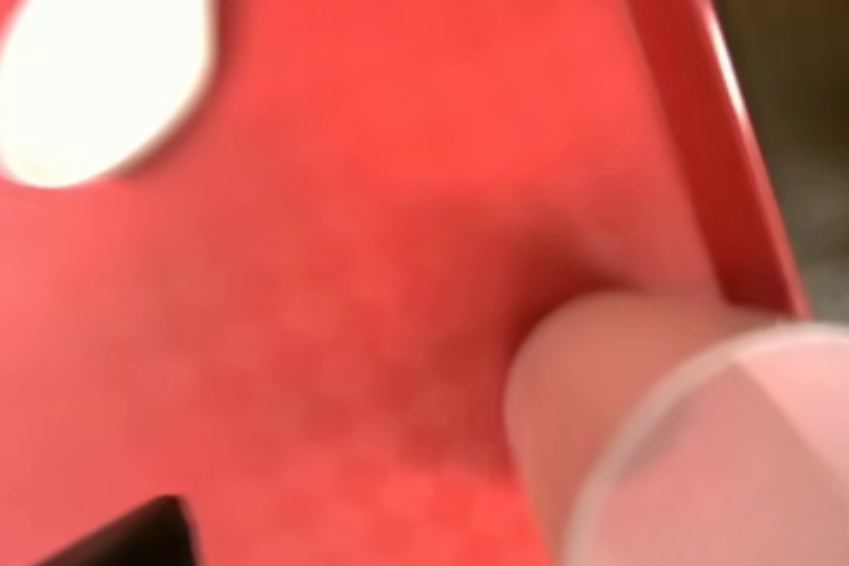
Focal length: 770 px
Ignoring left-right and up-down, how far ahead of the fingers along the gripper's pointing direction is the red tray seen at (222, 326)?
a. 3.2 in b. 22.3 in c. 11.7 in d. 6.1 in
a
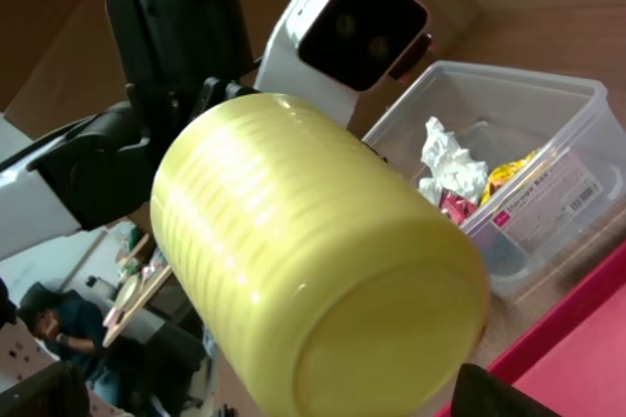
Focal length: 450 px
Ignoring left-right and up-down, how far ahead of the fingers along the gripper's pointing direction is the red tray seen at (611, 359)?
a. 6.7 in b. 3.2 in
a
